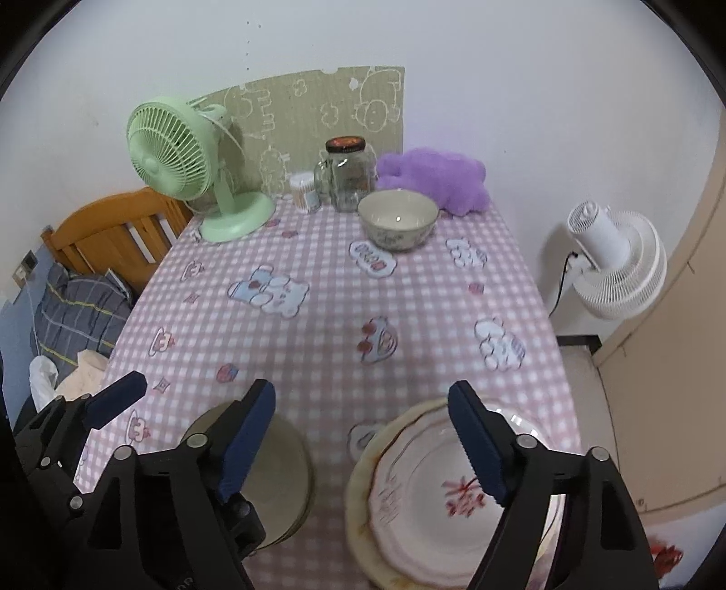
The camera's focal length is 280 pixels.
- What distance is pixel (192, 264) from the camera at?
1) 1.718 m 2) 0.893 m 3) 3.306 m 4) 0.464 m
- 4)
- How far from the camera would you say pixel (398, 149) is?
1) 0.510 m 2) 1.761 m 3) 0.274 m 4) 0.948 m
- 1)
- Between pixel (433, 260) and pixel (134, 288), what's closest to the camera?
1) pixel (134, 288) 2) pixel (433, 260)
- 2)
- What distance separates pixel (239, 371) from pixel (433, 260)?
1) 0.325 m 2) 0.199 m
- 1)
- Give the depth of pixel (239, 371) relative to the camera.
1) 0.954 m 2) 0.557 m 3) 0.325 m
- 3)
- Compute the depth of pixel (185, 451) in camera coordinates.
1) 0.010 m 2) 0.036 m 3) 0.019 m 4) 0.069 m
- 4)
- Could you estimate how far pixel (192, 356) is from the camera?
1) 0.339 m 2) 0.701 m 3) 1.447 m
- 1)
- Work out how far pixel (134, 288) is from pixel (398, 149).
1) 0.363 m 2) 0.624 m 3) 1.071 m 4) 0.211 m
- 3)
